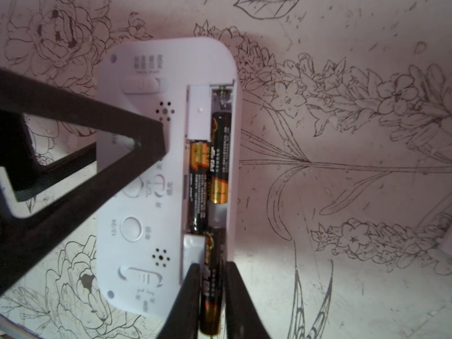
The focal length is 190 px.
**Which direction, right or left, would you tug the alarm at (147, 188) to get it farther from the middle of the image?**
left

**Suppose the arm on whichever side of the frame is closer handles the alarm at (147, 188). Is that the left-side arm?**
yes

